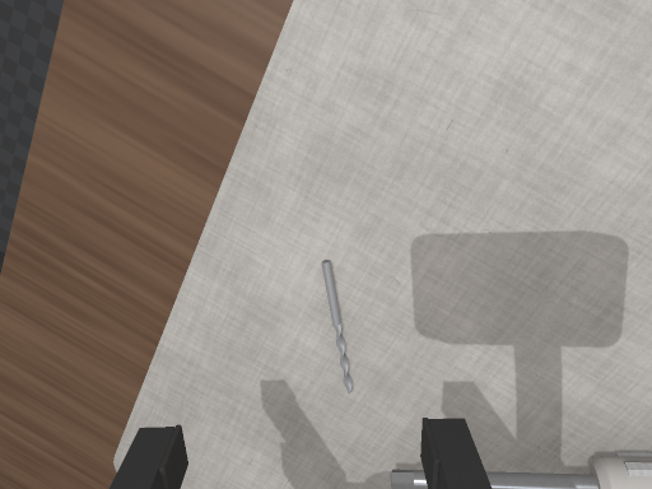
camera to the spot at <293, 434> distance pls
8.8 in

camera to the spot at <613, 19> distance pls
5.5 in

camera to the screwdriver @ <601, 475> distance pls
7.0 in

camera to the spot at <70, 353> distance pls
9.3 in

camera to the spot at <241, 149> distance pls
7.0 in

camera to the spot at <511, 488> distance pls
7.4 in

